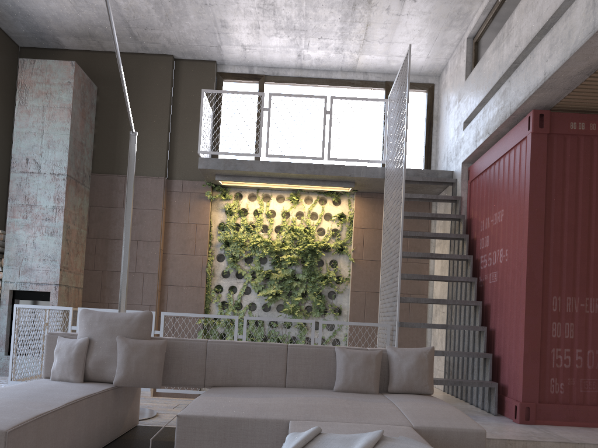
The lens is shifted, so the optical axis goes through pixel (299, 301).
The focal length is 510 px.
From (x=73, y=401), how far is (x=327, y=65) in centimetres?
707

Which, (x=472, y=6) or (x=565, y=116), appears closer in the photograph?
(x=565, y=116)

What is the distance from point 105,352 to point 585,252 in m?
4.51

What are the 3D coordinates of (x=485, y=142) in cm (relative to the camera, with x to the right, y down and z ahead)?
(225, -191, 617)

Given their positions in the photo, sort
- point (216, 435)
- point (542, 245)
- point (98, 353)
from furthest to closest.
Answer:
point (542, 245) → point (98, 353) → point (216, 435)

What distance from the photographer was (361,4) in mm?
6630

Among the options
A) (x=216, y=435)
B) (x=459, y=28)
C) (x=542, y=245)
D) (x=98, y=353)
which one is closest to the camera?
(x=216, y=435)

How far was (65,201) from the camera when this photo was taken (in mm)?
7260

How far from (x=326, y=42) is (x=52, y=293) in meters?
5.37

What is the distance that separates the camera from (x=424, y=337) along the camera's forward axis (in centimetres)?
804

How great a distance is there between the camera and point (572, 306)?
5025 mm

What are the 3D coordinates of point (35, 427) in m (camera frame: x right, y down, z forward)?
(-1.31, 0.63, 2.54)

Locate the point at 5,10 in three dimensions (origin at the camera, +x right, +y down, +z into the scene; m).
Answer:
(-4.12, -4.08, 7.19)

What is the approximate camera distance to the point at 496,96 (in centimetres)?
581

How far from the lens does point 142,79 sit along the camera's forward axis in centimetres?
814

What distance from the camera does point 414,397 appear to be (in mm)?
3575

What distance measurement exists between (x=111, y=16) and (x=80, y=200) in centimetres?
440

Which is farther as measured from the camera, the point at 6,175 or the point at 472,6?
the point at 6,175

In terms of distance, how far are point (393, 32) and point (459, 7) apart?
97 cm

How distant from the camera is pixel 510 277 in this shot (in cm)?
544

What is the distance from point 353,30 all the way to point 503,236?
379 centimetres

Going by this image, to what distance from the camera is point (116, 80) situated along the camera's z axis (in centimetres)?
814

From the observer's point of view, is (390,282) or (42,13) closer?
(390,282)
